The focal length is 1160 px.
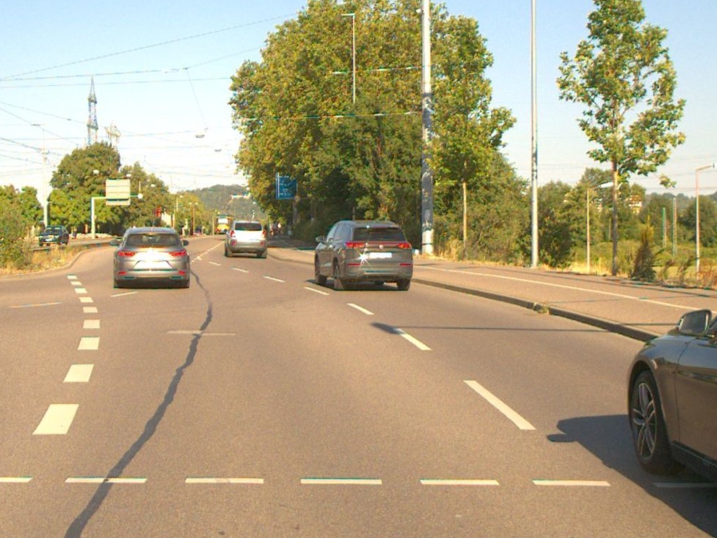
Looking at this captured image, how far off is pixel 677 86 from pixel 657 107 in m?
1.40

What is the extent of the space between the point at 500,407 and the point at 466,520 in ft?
13.0

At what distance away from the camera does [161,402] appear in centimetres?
1023

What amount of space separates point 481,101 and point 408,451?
121ft

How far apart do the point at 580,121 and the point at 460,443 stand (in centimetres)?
2531

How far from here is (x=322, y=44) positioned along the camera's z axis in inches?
2482

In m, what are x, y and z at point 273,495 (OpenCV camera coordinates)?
(-0.50, 1.26, 6.85)

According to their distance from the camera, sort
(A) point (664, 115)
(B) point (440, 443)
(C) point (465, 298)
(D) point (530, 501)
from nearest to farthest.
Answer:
(D) point (530, 501), (B) point (440, 443), (C) point (465, 298), (A) point (664, 115)

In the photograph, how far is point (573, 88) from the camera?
104 ft

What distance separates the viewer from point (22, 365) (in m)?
12.9

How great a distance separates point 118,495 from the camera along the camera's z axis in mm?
6813

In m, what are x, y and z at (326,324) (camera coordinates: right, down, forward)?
(-0.51, 0.84, 18.57)

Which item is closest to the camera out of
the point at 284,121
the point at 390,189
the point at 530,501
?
the point at 530,501

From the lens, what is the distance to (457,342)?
15.8 metres

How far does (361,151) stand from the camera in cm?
5995

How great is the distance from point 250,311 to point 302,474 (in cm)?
1370

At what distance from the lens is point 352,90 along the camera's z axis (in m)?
63.6

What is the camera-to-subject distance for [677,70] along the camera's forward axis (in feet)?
108

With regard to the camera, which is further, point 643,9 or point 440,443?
point 643,9

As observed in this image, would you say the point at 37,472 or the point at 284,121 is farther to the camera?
the point at 284,121

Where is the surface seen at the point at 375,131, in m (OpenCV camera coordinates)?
(0.87, -6.57, 58.31)

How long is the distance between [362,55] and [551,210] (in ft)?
90.2

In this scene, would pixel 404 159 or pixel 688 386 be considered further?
pixel 404 159
